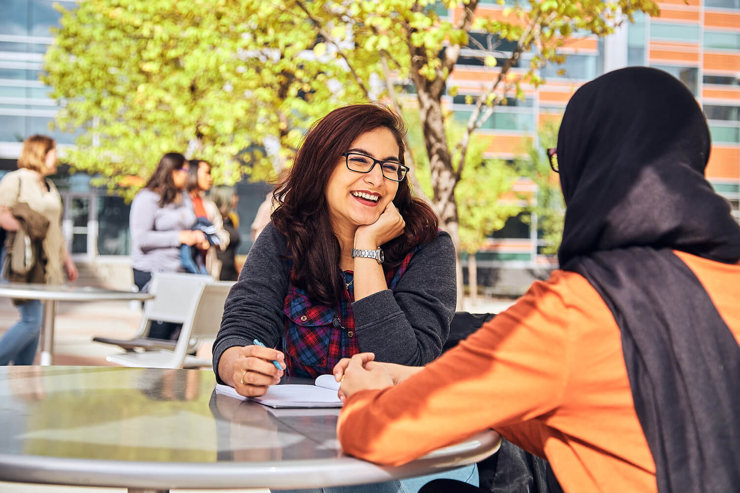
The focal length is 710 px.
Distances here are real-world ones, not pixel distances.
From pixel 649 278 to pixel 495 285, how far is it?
26.9 m

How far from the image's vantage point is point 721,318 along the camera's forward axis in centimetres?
113

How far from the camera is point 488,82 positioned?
70.1ft

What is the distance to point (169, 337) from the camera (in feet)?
17.1

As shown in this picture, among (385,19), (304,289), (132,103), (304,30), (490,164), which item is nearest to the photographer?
(304,289)

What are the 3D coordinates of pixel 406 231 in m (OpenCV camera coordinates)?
(0.13, -0.05, 2.42)

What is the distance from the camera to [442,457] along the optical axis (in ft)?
4.03

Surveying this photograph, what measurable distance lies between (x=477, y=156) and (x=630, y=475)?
23.5 m

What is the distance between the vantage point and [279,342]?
2336mm

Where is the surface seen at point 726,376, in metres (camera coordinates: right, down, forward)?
(0.56, 0.21, 1.12)

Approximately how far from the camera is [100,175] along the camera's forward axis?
85.2ft

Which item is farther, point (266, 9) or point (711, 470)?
point (266, 9)

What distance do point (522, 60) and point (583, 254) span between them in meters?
27.6

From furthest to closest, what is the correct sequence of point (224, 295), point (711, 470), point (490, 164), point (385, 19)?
point (490, 164) → point (385, 19) → point (224, 295) → point (711, 470)

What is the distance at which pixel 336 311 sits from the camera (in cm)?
224

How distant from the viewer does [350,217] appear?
237cm

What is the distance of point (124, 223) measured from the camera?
1021 inches

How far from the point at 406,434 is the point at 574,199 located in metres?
0.50

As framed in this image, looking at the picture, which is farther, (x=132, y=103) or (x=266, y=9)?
(x=132, y=103)

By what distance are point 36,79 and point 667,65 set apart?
81.2 feet

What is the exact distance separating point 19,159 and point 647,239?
5553 mm

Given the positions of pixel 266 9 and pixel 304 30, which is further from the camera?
pixel 304 30

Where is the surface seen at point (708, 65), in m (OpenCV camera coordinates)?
(14.16, -7.56, 29.48)
